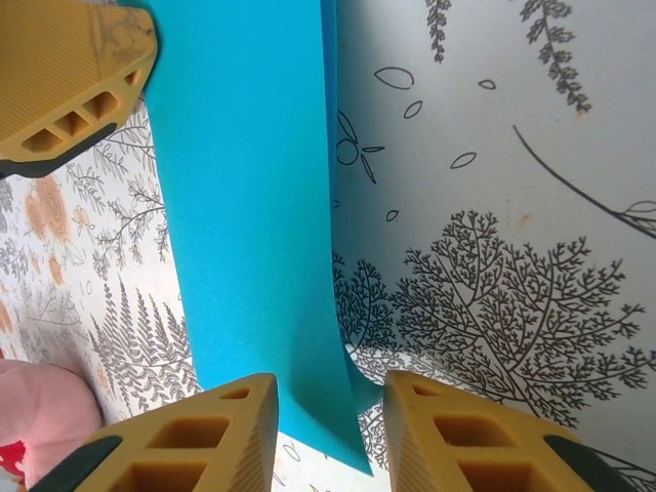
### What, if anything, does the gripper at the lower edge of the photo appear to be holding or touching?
A thin blue sheet

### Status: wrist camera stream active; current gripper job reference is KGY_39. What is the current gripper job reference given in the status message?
KGY_39

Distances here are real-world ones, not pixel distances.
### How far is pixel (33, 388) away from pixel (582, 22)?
33.6 cm

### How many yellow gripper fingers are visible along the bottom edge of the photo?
There are two yellow gripper fingers along the bottom edge.

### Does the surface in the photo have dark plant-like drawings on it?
Yes, it does.

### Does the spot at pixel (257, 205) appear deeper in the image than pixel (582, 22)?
Yep

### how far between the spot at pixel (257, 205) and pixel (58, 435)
26.3 cm

